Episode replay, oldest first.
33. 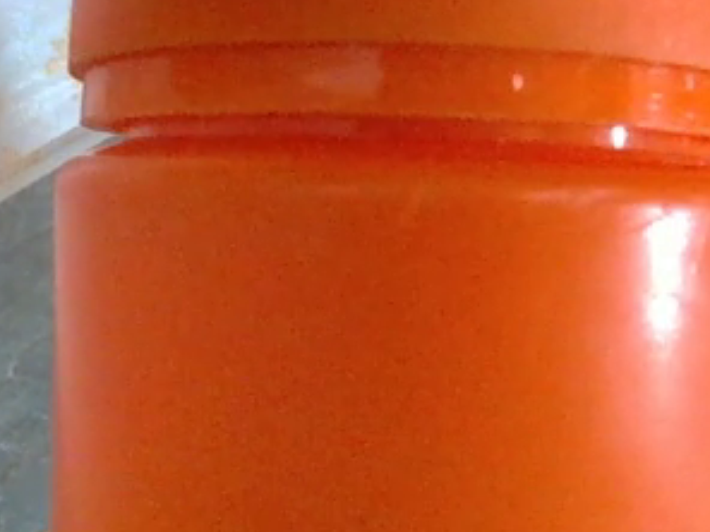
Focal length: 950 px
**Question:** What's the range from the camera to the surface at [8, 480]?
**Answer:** The image puts the surface at [8, 480] at a depth of 40.2 centimeters.

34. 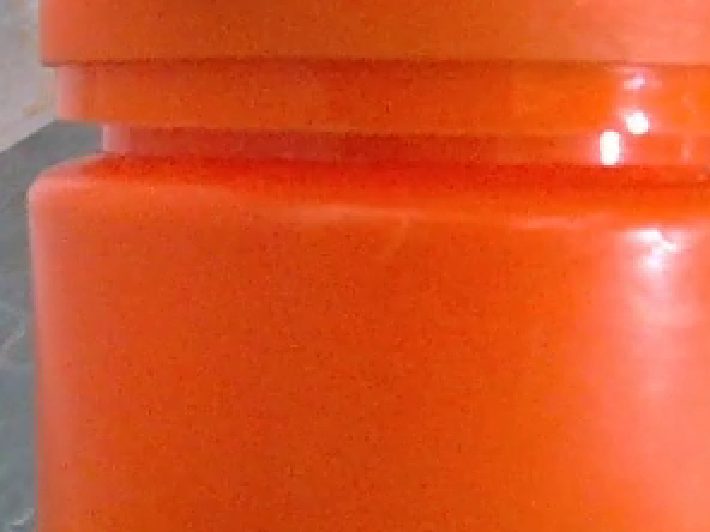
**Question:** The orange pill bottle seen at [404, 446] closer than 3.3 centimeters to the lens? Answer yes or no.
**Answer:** No.

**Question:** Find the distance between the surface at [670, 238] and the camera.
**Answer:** The surface at [670, 238] is at a depth of 5.2 centimeters.

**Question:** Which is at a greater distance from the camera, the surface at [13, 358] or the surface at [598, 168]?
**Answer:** Between the surface at [598, 168] and the surface at [13, 358], the one that lies farther from the camera is the surface at [13, 358].

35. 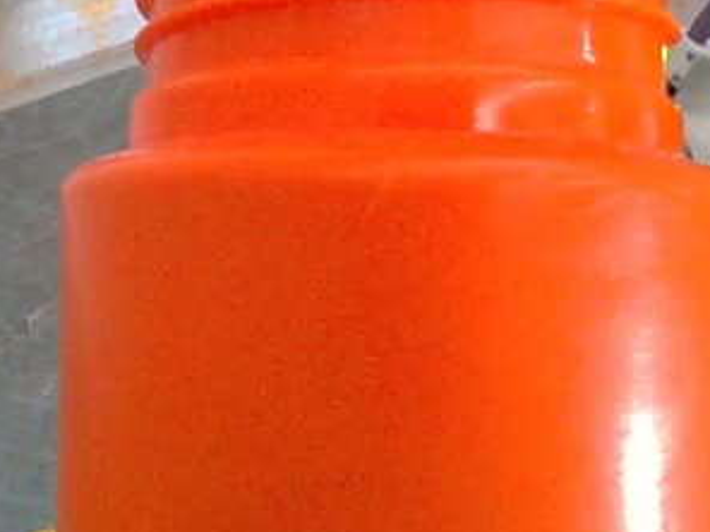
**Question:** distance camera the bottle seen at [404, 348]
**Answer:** The image puts the bottle seen at [404, 348] at a depth of 5.3 centimeters.

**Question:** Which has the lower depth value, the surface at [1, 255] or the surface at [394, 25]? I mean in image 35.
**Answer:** The surface at [1, 255] and the surface at [394, 25] differ in depth, and the closer of them is the surface at [394, 25].

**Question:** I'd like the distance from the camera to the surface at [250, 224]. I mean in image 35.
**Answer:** The camera is separated from the surface at [250, 224] by 5.4 centimeters.

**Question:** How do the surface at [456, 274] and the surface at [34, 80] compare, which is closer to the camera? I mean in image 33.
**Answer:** Between the surface at [456, 274] and the surface at [34, 80], the one closer to the camera is the surface at [456, 274].

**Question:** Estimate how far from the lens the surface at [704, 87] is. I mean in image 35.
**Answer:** The camera is separated from the surface at [704, 87] by 33.1 centimeters.

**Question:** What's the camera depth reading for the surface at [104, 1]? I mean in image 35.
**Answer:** Relative to the camera, the surface at [104, 1] sits at a depth of 61.3 centimeters.

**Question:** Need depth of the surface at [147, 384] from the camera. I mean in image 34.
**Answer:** The surface at [147, 384] is at a depth of 5.6 centimeters.

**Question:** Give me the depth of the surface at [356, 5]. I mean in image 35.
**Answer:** The surface at [356, 5] has a depth from the camera of 5.9 centimeters.

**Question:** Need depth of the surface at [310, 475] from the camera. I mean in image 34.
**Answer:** The image puts the surface at [310, 475] at a depth of 5.3 centimeters.

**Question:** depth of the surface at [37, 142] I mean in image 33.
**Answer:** The depth of the surface at [37, 142] is 59.9 centimeters.

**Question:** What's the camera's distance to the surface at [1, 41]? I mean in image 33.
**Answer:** From where the picture was taken, the surface at [1, 41] is about 55.2 centimeters away.

